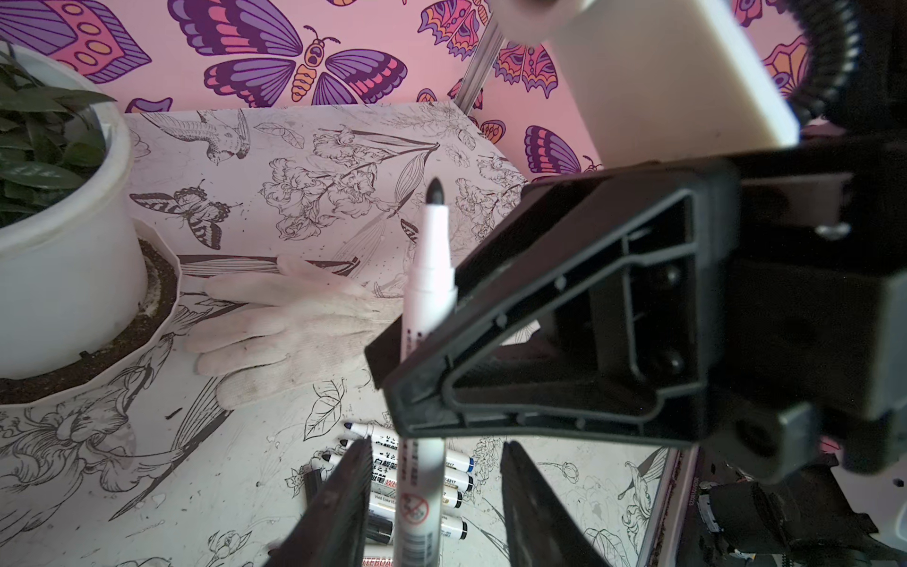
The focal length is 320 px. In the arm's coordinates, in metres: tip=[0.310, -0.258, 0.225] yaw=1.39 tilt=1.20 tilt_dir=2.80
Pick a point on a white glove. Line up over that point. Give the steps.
White glove: pixel (295, 334)
Where the gripper would land: (438, 457)
Error right in the image ~ -0.064 m
Error up in the image ~ 0.135 m
Image right, in the arm's axes = (cos(yaw), sin(yaw)) = (cos(1.39), sin(1.39)) = (0.180, 0.984)
Image up, in the arm's axes = (-sin(yaw), cos(yaw)) = (-0.984, 0.180)
Move = error right * image right + error up * image up = -0.064 * (0.180, 0.984) + 0.135 * (-0.984, 0.180) = (-0.144, -0.039) m
Goal = tip + move = (0.310, -0.258) + (-0.144, -0.039) = (0.166, -0.297) m
Length of the move = sqrt((-0.144)**2 + (-0.039)**2) = 0.149 m
Already lined up (within 0.02 m)? 0.149 >= 0.02, so no
